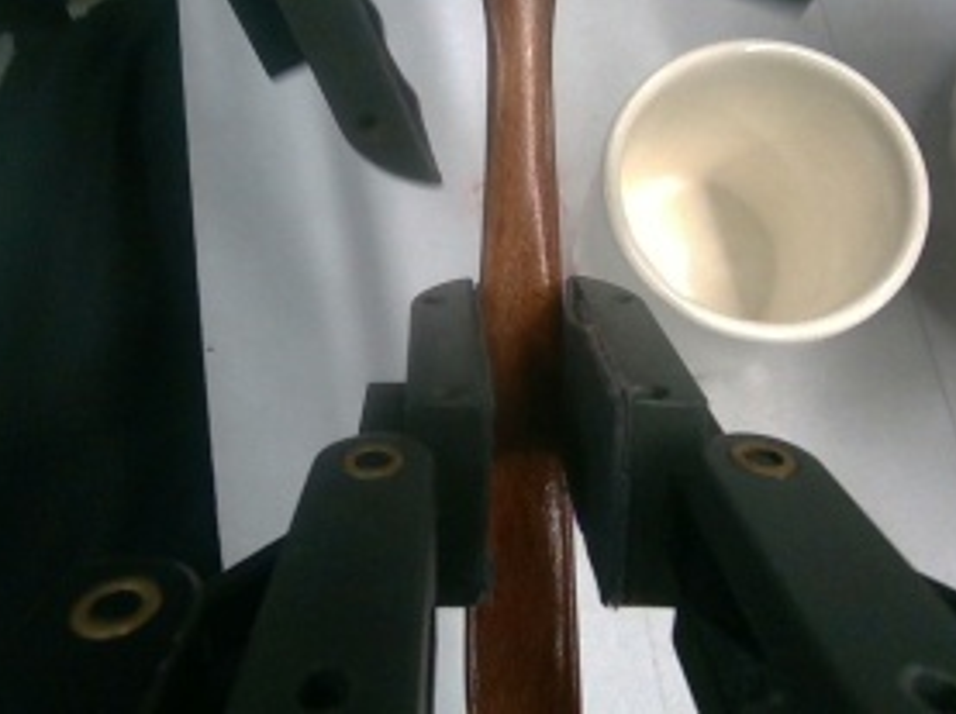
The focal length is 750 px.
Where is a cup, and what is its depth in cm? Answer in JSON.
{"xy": [764, 167], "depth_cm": 19.0}
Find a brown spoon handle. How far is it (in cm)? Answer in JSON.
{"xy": [522, 615], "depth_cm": 8.6}
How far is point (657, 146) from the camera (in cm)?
18.5
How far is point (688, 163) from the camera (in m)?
0.20
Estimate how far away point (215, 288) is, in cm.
21.8
